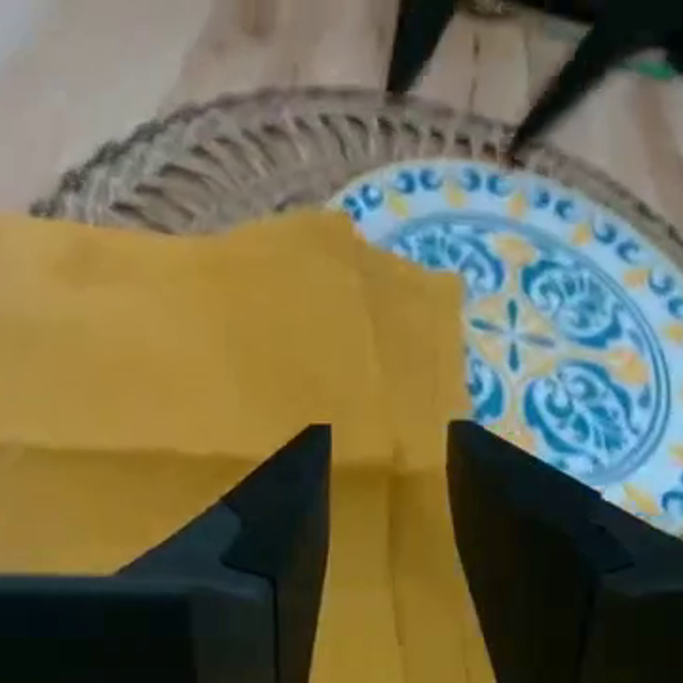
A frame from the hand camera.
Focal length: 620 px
Input: To find the plate at (604, 369) in a copy of this photo flipped top-to-bottom, should you look on the left or right?
Output: right
Input: Hit the plate at (604, 369) from its right side, as seen in the image: would it move toward the picture's middle?
Output: yes
